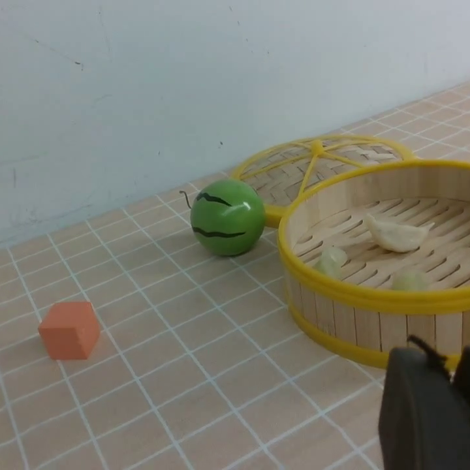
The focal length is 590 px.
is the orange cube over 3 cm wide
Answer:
yes
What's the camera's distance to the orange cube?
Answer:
48.8 cm.
